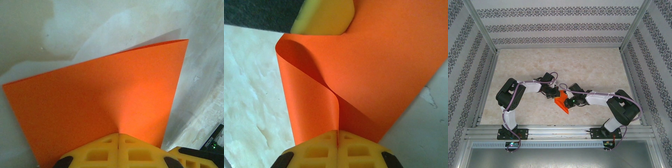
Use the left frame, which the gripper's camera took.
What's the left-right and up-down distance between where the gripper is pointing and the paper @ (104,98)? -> 0.3 inches left and 1.4 inches up, then it's aligned.
